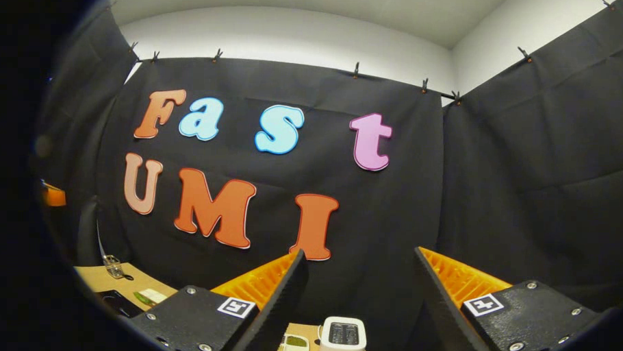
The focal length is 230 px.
which is deeper the surface at 176,117 or the surface at 265,46 the surface at 265,46
From the camera, how far is the surface at 461,130 (m)? 0.81 m
Distance of the surface at 335,8 from the lens (m)? 1.42 m
